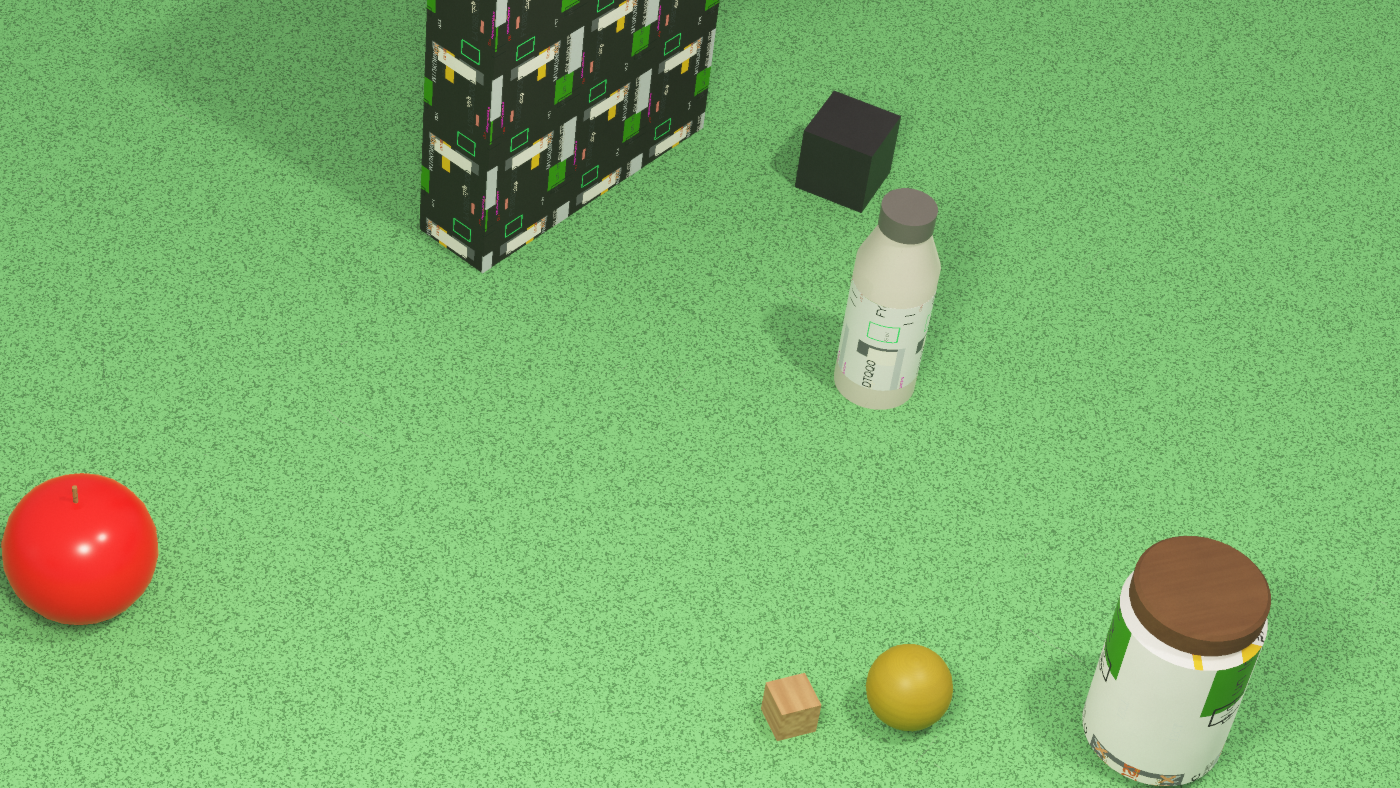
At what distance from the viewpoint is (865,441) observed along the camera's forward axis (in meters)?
1.47

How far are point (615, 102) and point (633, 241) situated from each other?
8.2cm

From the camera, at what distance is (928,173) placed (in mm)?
1632

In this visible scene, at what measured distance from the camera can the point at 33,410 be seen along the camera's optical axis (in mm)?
1423

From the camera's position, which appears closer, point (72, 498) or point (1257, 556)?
point (72, 498)

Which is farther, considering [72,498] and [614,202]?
[614,202]

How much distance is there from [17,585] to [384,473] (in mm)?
209

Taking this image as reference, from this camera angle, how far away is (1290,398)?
1.52 m

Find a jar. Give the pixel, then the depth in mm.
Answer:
[1177, 660], 1251 mm

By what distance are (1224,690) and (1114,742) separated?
68 millimetres

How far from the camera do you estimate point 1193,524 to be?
4.751 feet

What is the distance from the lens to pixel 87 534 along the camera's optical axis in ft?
4.21

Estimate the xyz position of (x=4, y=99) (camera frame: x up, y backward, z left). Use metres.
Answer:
(0.175, -1.596, 0.413)

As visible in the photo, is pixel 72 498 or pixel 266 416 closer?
pixel 72 498

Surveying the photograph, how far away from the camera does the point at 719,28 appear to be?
1713 millimetres

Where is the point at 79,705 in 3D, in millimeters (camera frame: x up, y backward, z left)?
(-150, -1291, 298)

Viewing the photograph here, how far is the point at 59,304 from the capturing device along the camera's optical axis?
1480 millimetres

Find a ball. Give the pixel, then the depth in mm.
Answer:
(909,687), 1301 mm

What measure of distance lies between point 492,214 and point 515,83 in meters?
0.09
